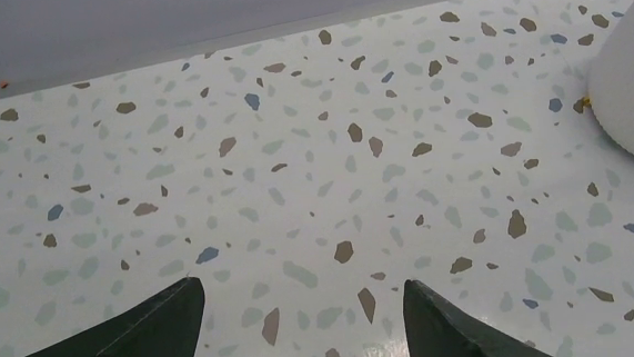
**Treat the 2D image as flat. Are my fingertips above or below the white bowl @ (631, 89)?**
Below.

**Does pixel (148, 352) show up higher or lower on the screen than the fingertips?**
Lower.

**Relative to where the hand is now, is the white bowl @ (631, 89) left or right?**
Right.

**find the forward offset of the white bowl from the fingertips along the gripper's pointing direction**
Roughly 19.9 centimetres.

